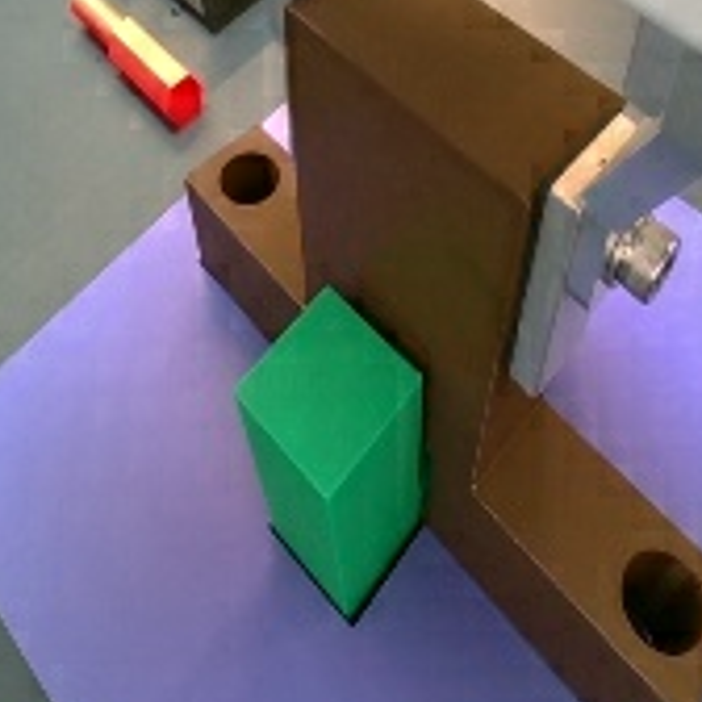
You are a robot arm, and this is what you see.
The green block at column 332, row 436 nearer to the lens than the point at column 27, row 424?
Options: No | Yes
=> Yes
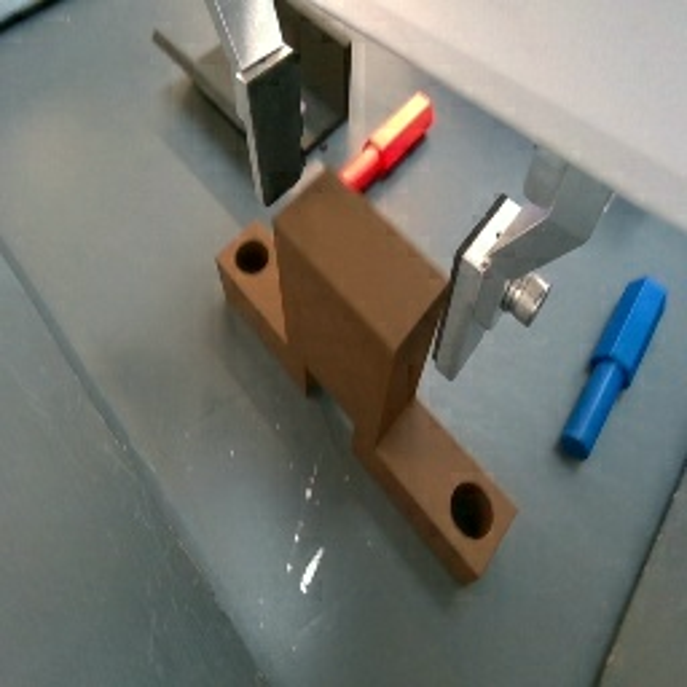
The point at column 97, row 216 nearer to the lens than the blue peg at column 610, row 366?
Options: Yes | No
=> No
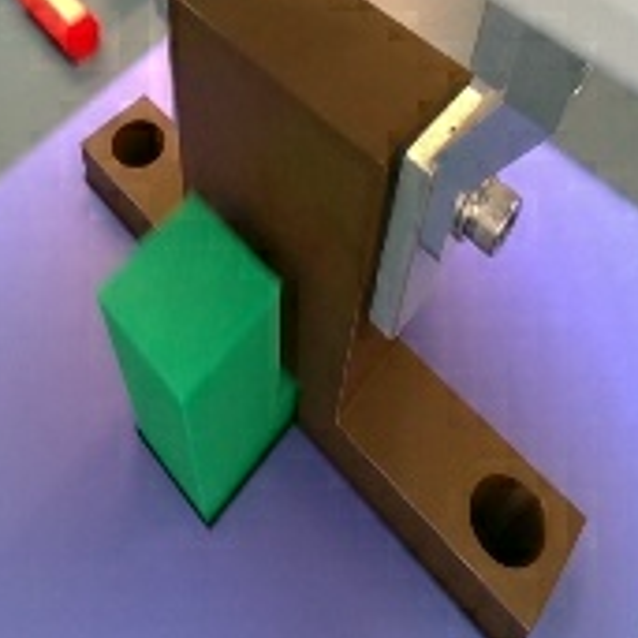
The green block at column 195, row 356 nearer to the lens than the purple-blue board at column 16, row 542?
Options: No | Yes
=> Yes
